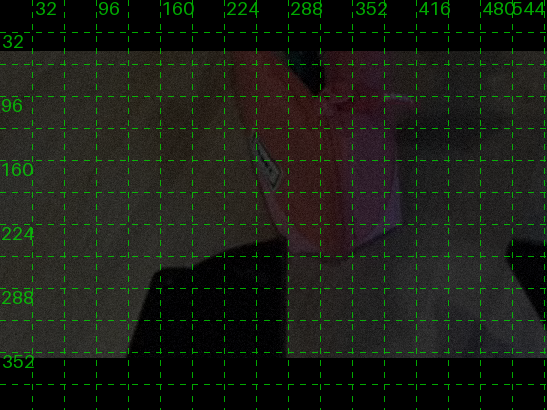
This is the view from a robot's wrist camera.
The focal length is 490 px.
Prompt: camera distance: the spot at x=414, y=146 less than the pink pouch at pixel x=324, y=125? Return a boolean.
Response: false

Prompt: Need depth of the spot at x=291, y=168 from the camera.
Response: It's 0.271 meters away.

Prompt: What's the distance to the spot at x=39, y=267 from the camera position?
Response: 0.310 meters or so.

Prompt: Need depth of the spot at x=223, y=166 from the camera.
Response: It's about 0.342 meters away.

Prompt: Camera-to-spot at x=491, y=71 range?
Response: Close to 0.379 meters.

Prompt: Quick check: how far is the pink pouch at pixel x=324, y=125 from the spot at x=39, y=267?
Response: Close to 0.200 meters.

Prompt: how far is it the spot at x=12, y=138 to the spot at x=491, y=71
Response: About 0.362 meters, straight-line.

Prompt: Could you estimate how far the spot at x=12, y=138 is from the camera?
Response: I'd estimate 0.355 meters.

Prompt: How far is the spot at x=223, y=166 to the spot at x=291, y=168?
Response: Approximately 0.085 meters.

